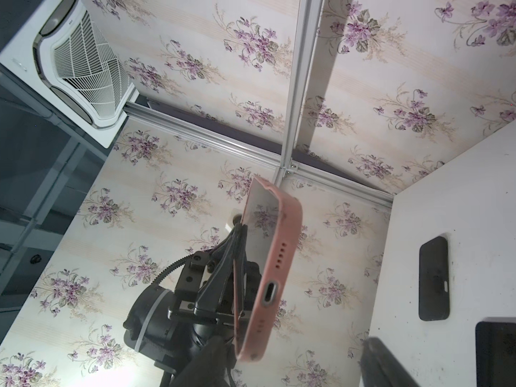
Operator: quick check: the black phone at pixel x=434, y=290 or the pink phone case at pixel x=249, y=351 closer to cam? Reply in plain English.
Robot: From the camera's viewpoint, the closer of the black phone at pixel x=434, y=290 and the pink phone case at pixel x=249, y=351 is the pink phone case.
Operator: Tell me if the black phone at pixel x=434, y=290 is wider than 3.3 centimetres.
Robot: yes
